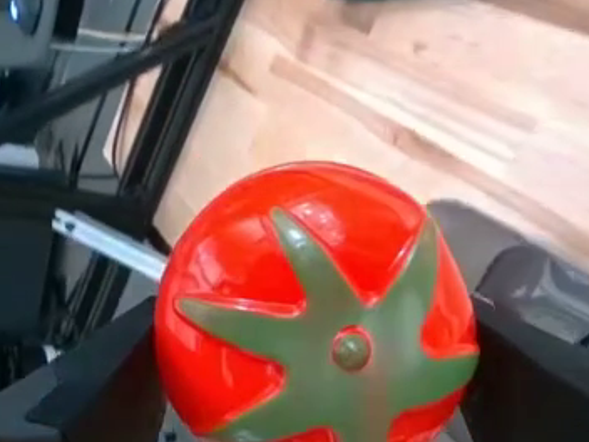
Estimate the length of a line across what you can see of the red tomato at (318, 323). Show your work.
Physical size ≈ 5.0 cm
Endpoints: (168, 399), (452, 257)
Apparent size = √((452 - 168)² + (399 - 257)²) = 318 px
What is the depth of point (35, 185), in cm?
54.1
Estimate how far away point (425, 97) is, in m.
0.363
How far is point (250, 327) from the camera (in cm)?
7.7
